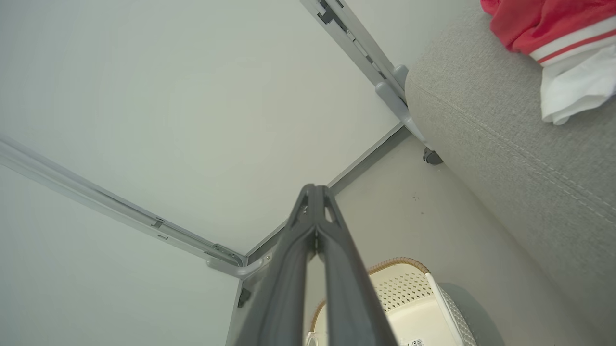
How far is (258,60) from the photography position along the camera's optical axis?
2.225 ft

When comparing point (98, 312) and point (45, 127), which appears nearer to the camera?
point (98, 312)

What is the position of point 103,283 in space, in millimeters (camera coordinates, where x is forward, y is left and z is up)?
(685, 611, -336)

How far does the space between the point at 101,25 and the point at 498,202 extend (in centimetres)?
94.0

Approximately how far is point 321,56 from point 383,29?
0.601ft

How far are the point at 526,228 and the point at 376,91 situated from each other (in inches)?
23.15

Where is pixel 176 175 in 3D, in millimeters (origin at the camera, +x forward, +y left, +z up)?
(871, 484, -12)

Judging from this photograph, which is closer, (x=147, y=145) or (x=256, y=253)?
(x=147, y=145)

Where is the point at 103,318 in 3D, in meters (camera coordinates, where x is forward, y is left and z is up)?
(0.639, 0.575, -0.415)

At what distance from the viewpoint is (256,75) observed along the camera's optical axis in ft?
2.29

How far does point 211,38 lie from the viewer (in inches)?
25.19

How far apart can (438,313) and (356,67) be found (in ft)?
2.14

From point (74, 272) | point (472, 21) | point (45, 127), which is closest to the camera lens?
point (472, 21)

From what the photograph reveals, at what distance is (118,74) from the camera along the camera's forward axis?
0.67m

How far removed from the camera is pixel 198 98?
72.5 cm

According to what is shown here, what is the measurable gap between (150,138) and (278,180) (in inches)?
18.06

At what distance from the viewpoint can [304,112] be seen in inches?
30.17

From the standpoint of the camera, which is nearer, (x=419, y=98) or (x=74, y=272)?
(x=419, y=98)

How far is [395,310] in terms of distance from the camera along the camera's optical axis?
1.688 feet

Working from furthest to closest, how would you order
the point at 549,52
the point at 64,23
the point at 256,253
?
1. the point at 256,253
2. the point at 64,23
3. the point at 549,52

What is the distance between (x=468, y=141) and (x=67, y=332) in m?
0.98

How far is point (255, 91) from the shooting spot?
2.370 ft

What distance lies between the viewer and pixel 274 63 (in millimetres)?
685
